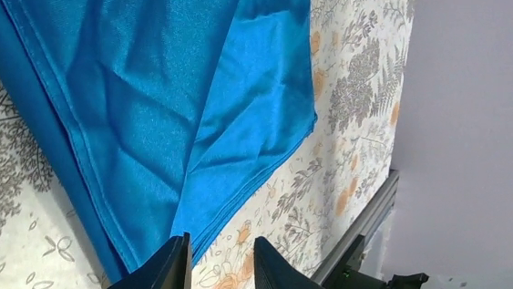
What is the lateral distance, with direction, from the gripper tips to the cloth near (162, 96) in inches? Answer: left by 1.1 inches
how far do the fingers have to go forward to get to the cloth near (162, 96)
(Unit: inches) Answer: about 3.1 inches
